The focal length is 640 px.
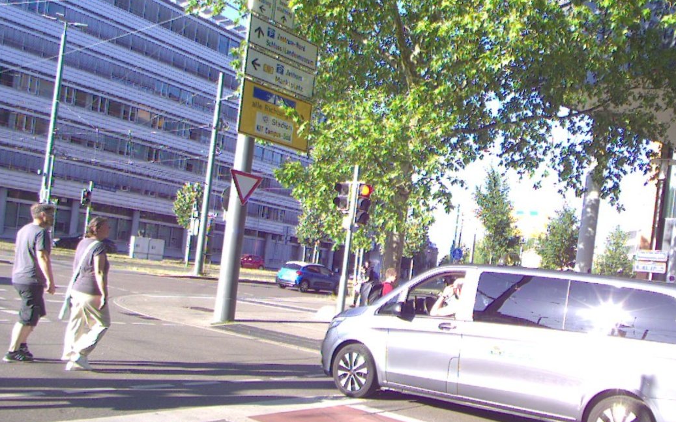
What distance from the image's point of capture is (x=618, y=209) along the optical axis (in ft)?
62.4

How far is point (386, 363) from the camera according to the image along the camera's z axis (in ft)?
25.7

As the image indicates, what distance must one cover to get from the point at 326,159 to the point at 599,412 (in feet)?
38.6

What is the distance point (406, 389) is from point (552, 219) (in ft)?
131

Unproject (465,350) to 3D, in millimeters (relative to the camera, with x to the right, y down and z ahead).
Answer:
(1435, 1511, 7077)

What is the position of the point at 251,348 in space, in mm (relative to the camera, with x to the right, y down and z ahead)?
(-1554, 2423, 11896)

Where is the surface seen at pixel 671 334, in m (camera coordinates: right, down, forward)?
(3.29, 1.15, 5.88)

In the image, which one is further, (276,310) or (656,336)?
(276,310)

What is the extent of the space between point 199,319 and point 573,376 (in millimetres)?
10925

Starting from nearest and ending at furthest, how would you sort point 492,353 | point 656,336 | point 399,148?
point 656,336
point 492,353
point 399,148

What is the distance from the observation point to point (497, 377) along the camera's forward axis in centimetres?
682

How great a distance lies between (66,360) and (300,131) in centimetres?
948

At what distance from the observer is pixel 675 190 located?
37.5 meters

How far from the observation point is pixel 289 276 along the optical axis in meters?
31.8

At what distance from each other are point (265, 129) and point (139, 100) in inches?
2200

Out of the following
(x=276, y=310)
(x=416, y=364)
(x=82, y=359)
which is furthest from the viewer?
(x=276, y=310)

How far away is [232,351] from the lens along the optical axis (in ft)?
36.6

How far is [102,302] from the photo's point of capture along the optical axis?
7.92 meters

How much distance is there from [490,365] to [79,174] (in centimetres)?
6251

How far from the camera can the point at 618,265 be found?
50.4 metres

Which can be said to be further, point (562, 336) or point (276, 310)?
point (276, 310)

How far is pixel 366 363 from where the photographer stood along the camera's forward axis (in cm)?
797

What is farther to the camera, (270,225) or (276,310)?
(270,225)
